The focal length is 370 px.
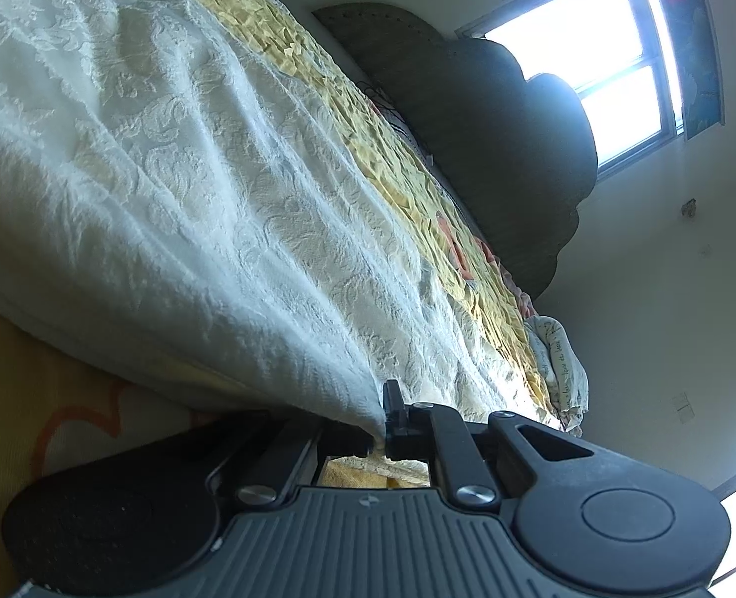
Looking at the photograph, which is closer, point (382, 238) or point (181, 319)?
point (181, 319)

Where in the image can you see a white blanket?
(182, 205)

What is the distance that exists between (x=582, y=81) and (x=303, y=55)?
1.630 m

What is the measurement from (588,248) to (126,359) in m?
2.527

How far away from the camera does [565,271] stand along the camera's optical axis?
2.219 metres

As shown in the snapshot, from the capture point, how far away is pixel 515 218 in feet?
6.040

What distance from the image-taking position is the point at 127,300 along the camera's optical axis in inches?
2.52

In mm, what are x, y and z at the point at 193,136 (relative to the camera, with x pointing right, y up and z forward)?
(-64, 60, 117)

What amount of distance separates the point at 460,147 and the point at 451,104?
0.212 metres

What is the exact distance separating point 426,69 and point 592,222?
1.414 meters

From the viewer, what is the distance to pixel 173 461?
2.60 inches

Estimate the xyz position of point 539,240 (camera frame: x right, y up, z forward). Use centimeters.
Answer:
(98.9, 33.9, 197.9)

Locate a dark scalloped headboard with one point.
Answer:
(497, 130)

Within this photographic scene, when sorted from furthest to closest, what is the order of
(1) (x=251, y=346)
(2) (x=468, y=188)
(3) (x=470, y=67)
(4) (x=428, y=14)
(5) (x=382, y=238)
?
1. (2) (x=468, y=188)
2. (3) (x=470, y=67)
3. (4) (x=428, y=14)
4. (5) (x=382, y=238)
5. (1) (x=251, y=346)

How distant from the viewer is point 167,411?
0.269ft

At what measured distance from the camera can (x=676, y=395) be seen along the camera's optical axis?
1.608 m

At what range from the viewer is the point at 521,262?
2089 millimetres

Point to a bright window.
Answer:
(601,66)

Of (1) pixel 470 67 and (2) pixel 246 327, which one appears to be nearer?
(2) pixel 246 327

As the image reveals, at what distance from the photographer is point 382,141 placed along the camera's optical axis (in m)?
0.496
